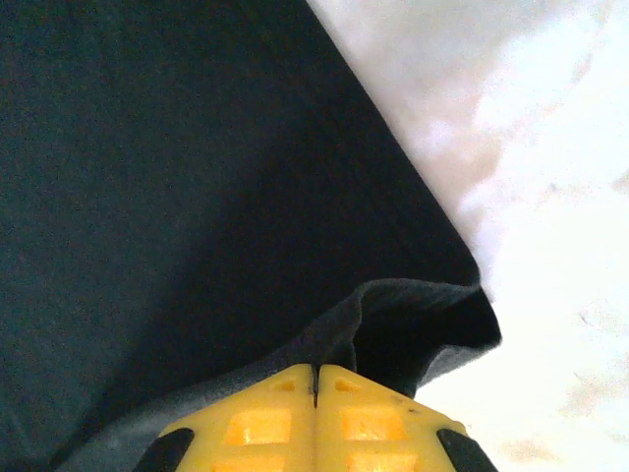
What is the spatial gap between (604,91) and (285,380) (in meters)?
0.14

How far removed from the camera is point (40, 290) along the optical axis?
0.24 metres

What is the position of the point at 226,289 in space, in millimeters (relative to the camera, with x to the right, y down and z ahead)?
(-46, 26, 201)

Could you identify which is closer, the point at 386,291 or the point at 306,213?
the point at 386,291

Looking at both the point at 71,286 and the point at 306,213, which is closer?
the point at 306,213

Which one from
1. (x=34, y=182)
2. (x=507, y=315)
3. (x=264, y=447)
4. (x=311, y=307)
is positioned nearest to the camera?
(x=264, y=447)

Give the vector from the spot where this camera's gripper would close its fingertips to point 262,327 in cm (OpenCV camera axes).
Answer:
(-2.7, 1.0, 10.7)

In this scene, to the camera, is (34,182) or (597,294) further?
(34,182)

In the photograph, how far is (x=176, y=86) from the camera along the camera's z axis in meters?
0.18

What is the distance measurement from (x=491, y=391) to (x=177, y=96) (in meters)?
0.20

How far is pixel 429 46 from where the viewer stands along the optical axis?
14.4 cm

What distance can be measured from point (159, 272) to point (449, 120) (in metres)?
0.16

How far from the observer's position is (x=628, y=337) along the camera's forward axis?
0.16 m

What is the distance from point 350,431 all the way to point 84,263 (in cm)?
21.3

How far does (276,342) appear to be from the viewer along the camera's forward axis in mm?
200

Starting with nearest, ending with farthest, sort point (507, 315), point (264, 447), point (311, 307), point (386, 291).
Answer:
point (264, 447)
point (386, 291)
point (507, 315)
point (311, 307)

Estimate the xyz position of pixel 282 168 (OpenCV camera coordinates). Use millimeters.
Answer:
(-15, -32, 176)

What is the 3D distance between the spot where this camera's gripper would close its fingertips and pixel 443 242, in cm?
9.6

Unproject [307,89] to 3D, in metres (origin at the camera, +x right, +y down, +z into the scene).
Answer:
(-0.003, -0.063, 0.161)

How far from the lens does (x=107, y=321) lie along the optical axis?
23.2cm

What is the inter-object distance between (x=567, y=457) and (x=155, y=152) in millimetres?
248

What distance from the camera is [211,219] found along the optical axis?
193 millimetres

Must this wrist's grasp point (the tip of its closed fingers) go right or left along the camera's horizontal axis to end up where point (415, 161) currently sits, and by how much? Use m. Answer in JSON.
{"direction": "right", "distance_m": 0.041}

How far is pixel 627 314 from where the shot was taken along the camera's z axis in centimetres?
15.4

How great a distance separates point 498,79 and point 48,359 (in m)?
0.30

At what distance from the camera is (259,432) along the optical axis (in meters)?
0.07

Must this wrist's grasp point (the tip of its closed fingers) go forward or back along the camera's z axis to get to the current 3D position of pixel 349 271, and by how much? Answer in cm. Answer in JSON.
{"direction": "forward", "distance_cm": 8.6}
